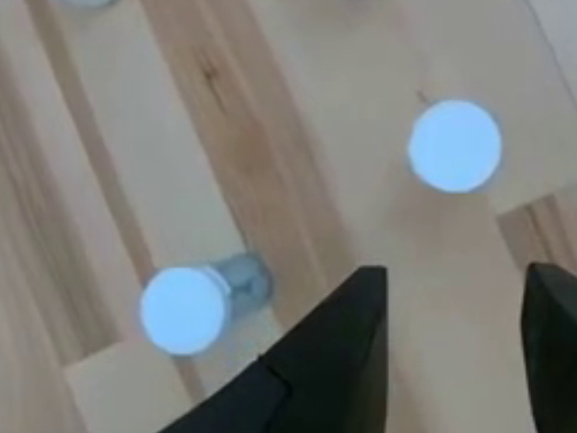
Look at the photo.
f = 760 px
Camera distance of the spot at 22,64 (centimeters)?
31.3 cm
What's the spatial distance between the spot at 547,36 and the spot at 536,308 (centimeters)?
19.5 cm
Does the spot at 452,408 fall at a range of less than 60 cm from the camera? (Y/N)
Y
